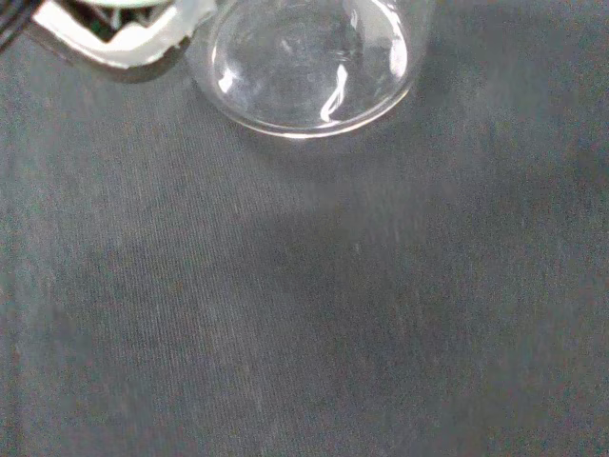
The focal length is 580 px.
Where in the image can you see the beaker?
[309,61]

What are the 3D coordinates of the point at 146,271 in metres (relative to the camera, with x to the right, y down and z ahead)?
(-0.048, 0.013, 0.174)

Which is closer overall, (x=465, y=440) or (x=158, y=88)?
(x=465, y=440)

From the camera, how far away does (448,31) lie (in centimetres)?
21.2

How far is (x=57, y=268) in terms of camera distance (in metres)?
0.175

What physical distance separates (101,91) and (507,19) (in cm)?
14.8

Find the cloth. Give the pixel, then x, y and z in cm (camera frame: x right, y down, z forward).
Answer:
(305, 315), at (0.0, 2.5, 16.5)

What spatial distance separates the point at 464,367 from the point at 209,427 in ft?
0.227

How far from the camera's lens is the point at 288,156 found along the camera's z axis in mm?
189

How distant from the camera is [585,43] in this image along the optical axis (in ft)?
0.675

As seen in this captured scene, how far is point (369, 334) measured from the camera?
16.2cm

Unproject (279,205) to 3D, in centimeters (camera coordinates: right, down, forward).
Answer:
(-0.9, -0.8, 18.1)

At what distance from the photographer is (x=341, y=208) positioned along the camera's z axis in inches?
7.08

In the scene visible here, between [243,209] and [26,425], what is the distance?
0.084 metres

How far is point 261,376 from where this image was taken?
0.158 metres

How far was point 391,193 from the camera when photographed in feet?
0.595
